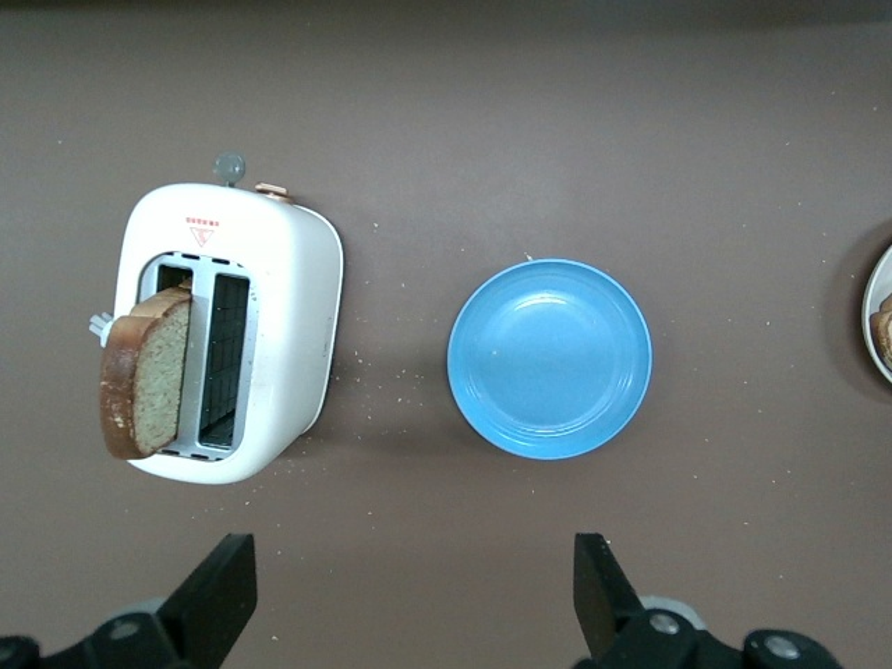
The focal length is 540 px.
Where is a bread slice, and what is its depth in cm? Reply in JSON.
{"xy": [141, 386], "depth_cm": 33.2}
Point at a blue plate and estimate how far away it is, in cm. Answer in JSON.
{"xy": [549, 361], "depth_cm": 54.2}
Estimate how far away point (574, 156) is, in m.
0.524
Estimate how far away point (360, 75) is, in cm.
51.5
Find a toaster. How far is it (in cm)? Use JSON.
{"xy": [261, 258], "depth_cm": 37.8}
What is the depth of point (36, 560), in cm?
58.2
